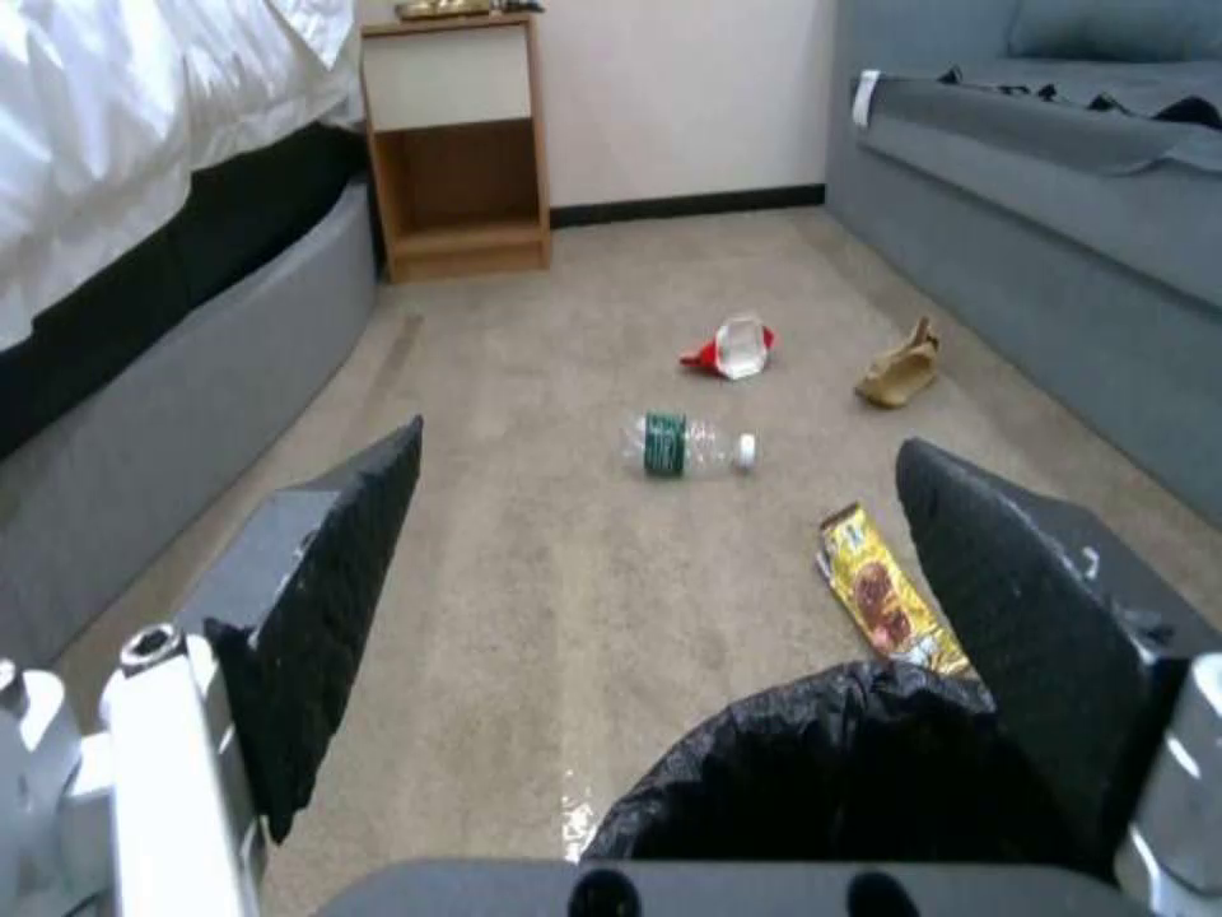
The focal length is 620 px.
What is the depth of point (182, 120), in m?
0.73
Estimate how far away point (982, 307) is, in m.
1.09
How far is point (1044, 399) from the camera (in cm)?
95.0
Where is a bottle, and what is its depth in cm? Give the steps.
Pixel: (663, 443)
Edges: (624, 445), (756, 445)
Size in pixels = 756 - 624 = 132 px
Actual size: about 19.2 cm
Depth = focal length * actual size / size in pixels = 620 * 19.2 / 132 = 90.2 cm
